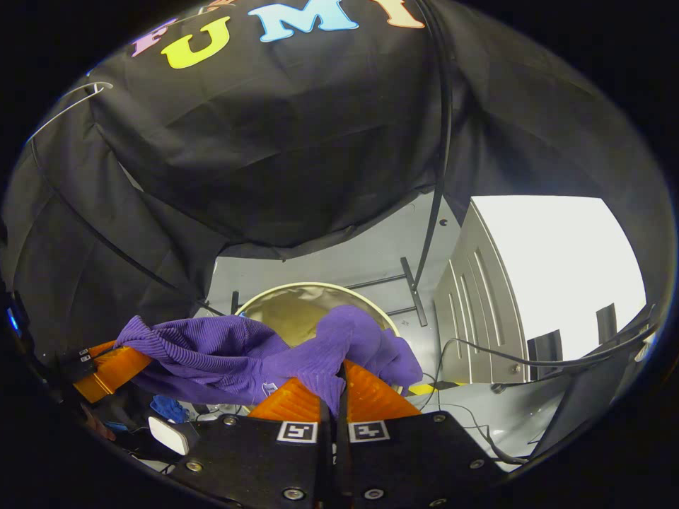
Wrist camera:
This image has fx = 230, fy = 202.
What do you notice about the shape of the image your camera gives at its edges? Rounded fisheye view with dark corners
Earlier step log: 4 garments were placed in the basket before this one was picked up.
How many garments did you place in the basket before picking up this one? I placed 4 garments in the basket before this one.
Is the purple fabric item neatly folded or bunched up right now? Bunched up
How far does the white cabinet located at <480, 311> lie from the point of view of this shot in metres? The depth is 0.343 m.
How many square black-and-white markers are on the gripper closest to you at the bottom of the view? There are two square markers on it.
